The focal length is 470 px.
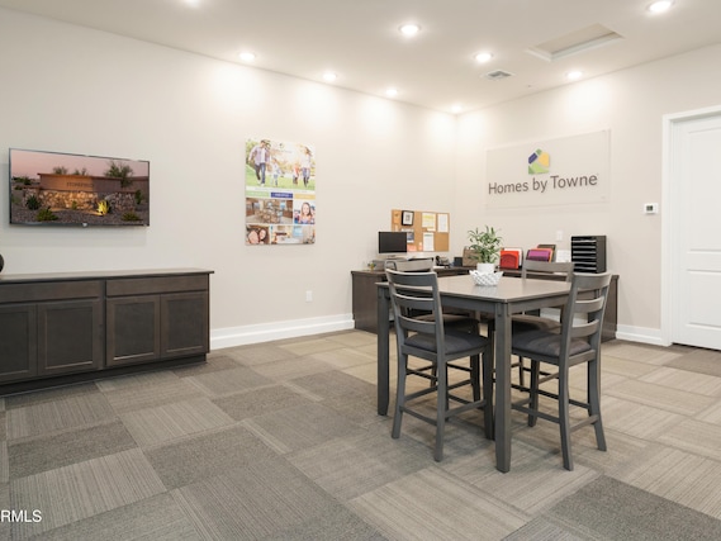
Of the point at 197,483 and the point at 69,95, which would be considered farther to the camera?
the point at 69,95

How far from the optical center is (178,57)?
15.3 ft

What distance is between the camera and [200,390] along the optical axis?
3638 millimetres

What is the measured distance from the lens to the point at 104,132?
4278 millimetres

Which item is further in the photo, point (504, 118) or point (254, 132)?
point (504, 118)

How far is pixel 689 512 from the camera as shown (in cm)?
202

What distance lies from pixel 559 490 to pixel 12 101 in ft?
15.7

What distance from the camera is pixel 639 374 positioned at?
4.05 metres

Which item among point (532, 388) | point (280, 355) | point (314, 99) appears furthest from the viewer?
point (314, 99)

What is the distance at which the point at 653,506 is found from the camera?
2.06 m

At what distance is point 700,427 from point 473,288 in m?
1.65

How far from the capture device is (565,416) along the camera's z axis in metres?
2.39

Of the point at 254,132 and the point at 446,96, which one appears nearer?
the point at 254,132

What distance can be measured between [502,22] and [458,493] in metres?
3.85

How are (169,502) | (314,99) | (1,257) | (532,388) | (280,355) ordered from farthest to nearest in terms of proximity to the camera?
(314,99) > (280,355) > (1,257) > (532,388) > (169,502)

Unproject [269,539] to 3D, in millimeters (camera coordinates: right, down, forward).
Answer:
(-355, 1044, 1827)

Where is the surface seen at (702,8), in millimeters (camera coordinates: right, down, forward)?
(2805, -2151, 3891)

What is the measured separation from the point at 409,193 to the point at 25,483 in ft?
17.7

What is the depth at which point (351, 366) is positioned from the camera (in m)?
4.29

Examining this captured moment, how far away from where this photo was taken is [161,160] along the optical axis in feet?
15.1

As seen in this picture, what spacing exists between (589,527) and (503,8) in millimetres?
3768

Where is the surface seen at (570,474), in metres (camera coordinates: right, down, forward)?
(1.04, 1.01, 2.33)

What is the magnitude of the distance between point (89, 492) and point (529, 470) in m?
2.11
